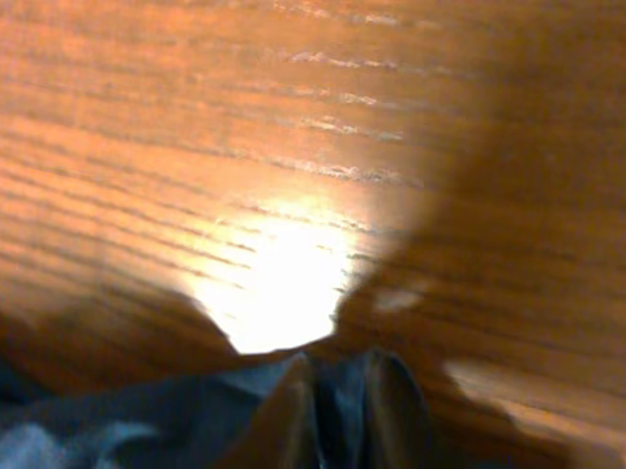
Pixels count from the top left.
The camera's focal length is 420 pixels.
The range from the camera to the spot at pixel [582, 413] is 9.2 cm.
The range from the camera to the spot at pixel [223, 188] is 10.7 cm.
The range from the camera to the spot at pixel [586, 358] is 8.9 cm.
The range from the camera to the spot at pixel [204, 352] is 12.1 cm.
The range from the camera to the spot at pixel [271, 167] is 10.1 cm.
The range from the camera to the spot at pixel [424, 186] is 9.1 cm.
